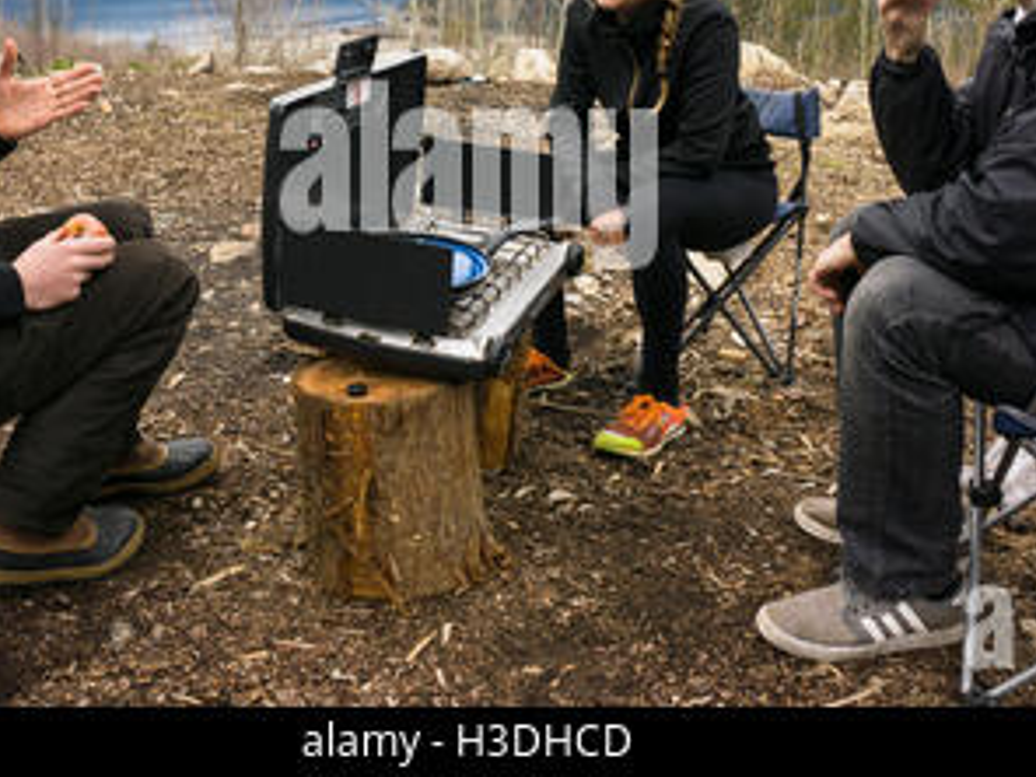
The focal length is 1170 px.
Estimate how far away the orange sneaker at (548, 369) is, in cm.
378.5
